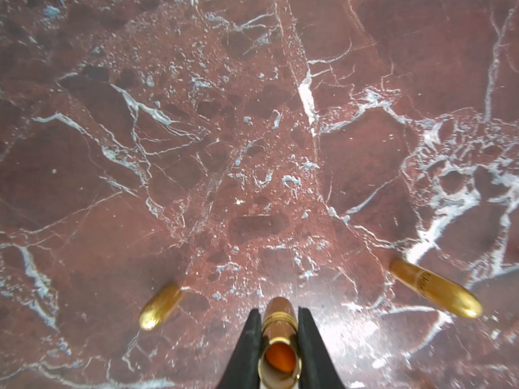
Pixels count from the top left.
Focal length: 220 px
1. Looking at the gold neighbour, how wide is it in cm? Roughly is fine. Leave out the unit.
2
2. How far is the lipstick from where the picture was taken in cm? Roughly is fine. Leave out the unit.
8
